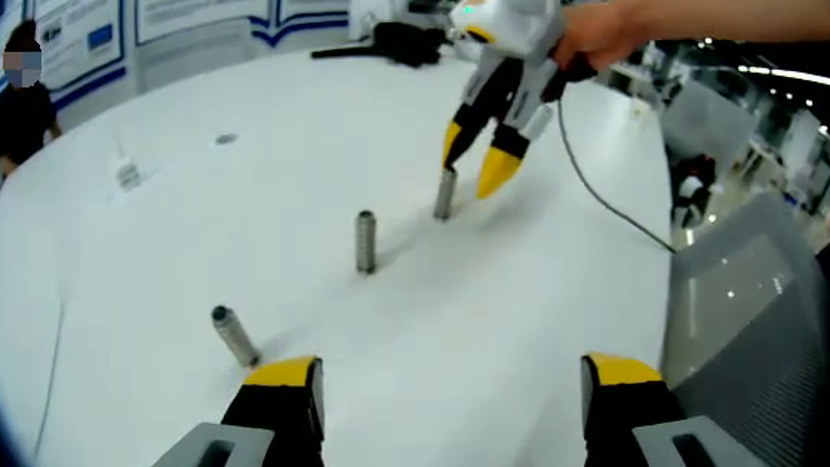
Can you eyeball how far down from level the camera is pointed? approx. 42 deg
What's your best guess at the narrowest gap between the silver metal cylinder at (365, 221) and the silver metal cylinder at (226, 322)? approx. 10.5 centimetres
